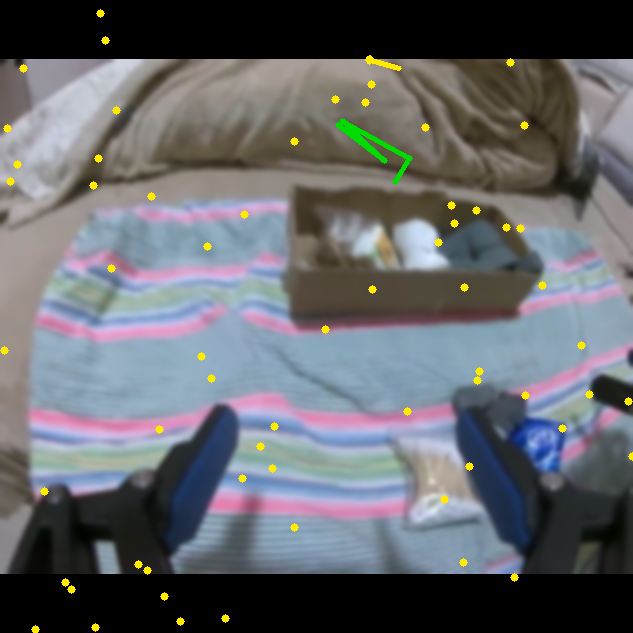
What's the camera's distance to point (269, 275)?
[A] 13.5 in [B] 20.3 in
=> A
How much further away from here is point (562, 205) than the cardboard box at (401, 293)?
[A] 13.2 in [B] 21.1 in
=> A
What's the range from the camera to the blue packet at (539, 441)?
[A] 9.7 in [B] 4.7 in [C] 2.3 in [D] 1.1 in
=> A
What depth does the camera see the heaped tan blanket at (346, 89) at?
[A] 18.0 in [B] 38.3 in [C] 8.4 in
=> A
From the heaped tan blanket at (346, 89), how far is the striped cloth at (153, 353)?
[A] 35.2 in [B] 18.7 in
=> B
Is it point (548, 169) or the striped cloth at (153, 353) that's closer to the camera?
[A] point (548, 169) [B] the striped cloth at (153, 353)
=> B
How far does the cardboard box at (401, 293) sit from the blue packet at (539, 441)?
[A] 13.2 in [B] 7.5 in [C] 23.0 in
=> B
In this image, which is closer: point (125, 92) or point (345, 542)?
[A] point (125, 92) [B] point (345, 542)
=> B
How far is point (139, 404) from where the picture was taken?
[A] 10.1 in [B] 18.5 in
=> A
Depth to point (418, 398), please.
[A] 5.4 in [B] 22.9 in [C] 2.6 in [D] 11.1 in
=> D
